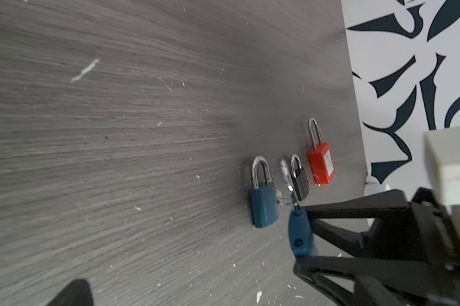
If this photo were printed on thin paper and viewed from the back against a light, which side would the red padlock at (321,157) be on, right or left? left
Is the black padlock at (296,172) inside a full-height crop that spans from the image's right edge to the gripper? yes
